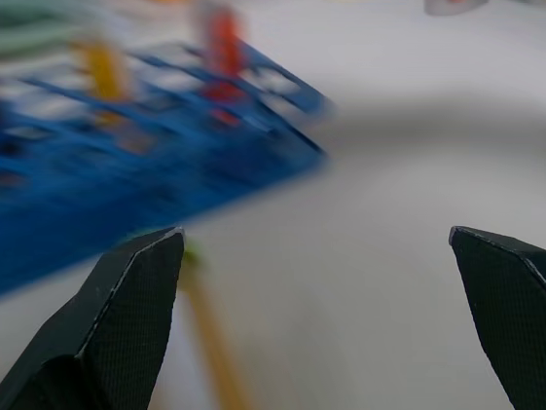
the depth at the spot at (243, 329)?
(A) 16.0 cm
(B) 8.0 cm

A

i need the depth for the spot at (191, 321)
(A) 8.9 cm
(B) 54.2 cm
(C) 29.7 cm
(D) 16.3 cm

D

Now determine: the spot at (21, 179) or the spot at (504, 350), which is farther from the camera?
(A) the spot at (21, 179)
(B) the spot at (504, 350)

A

Find the distance between the spot at (325, 314) and the camera.
(A) 26.5 cm
(B) 16.5 cm
(C) 10.2 cm
(D) 42.8 cm

B

How far do you reckon the spot at (325, 314) is from the spot at (243, 329)?
(A) 6.3 cm
(B) 3.5 cm
(C) 2.0 cm

B

